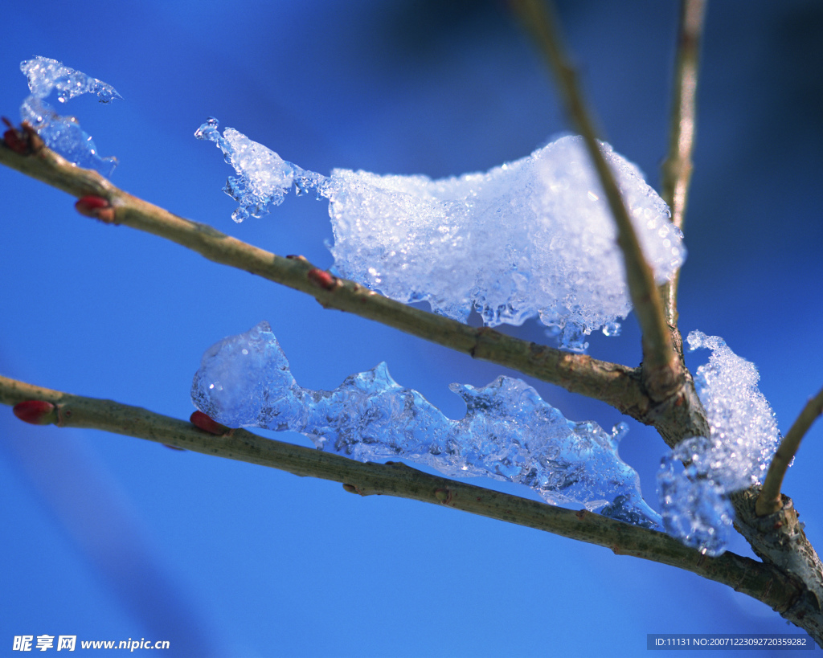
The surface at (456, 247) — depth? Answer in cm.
11.8 centimeters
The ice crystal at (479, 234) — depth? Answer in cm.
11.9 centimeters
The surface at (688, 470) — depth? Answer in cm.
10.7 centimeters
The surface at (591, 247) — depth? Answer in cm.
11.5 centimeters
